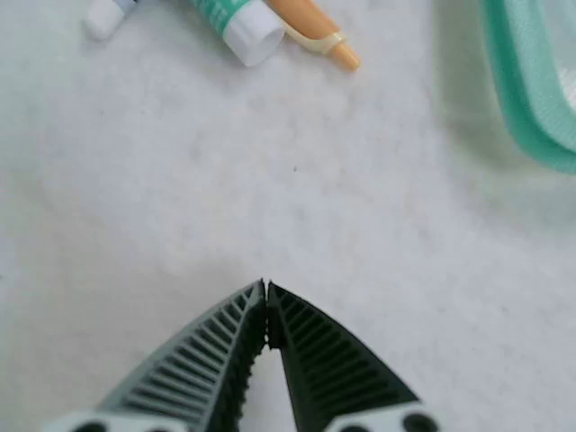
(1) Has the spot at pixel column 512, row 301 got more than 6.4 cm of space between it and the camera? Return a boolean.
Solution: true
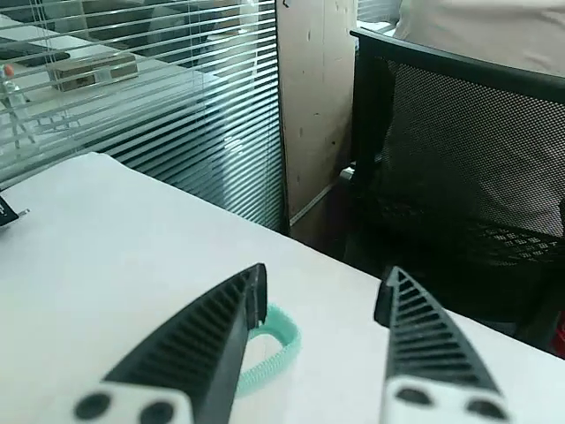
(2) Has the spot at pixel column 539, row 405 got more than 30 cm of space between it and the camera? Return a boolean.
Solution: true
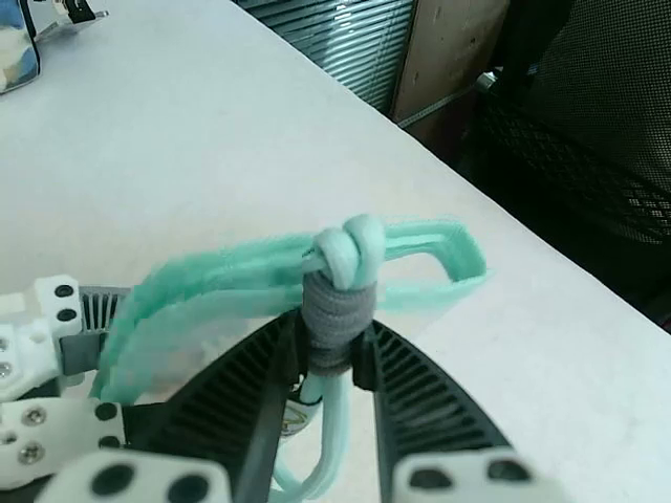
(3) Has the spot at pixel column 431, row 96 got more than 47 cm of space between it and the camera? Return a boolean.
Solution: true
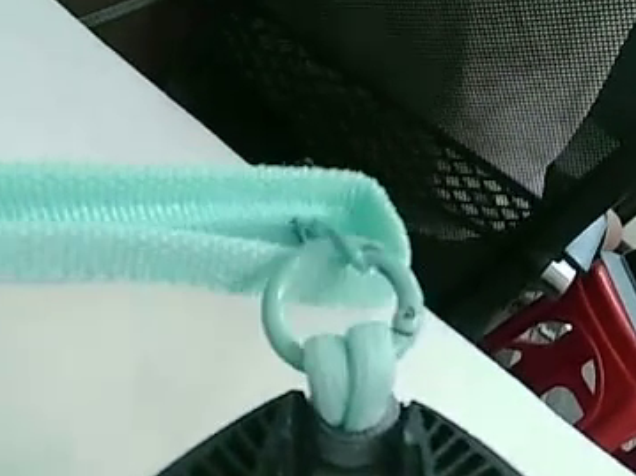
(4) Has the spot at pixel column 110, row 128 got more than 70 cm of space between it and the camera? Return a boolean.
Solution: false
